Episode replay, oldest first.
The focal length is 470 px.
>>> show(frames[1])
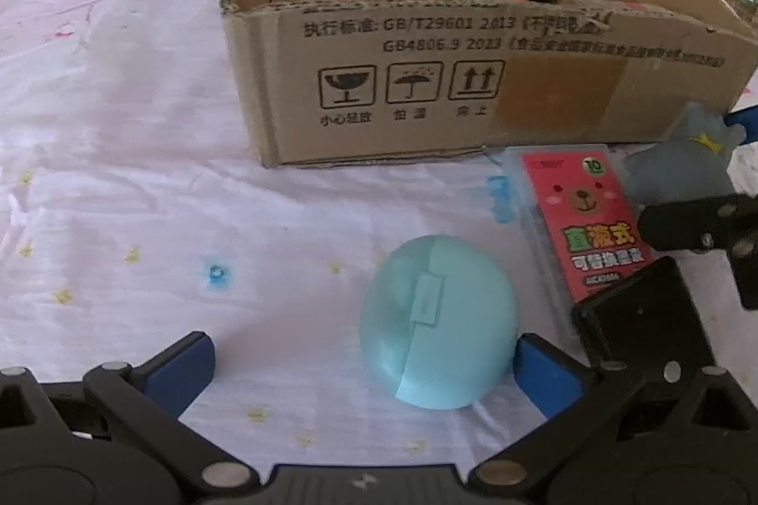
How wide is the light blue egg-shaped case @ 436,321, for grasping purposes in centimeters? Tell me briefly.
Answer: Best guess: 4.7 centimetres.
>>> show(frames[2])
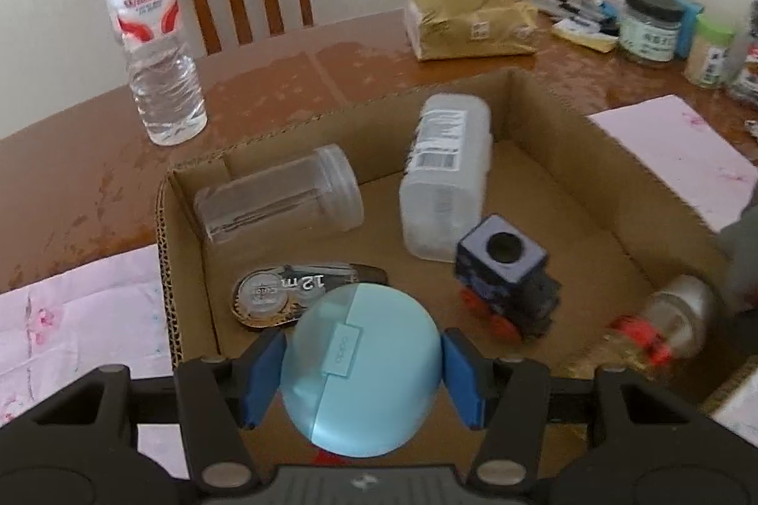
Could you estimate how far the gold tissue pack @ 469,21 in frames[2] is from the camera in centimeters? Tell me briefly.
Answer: Close to 42.4 centimetres.
